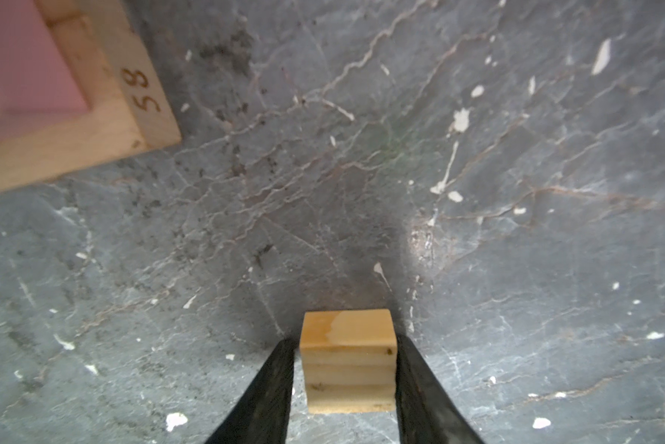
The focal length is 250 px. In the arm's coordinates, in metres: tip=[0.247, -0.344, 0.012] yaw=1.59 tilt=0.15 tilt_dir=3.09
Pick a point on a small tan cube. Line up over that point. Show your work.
Small tan cube: pixel (347, 361)
Spot straight below the gripper: (341, 358)
Offset right in the image: about 0.002 m
Offset up in the image: about 0.011 m
Image right, in the arm's axes = (cos(yaw), sin(yaw)) = (cos(1.59), sin(1.59)) = (-0.019, 1.000)
Image up, in the arm's axes = (-sin(yaw), cos(yaw)) = (-1.000, -0.019)
Move = offset right * image right + offset up * image up = 0.002 * (-0.019, 1.000) + 0.011 * (-1.000, -0.019) = (-0.011, 0.002) m
Goal = tip + move = (0.247, -0.344) + (-0.011, 0.002) = (0.236, -0.342) m
Length of the move = sqrt((-0.011)^2 + 0.002^2) = 0.011 m
Already lined up (within 0.02 m)? 0.011 < 0.02, so yes
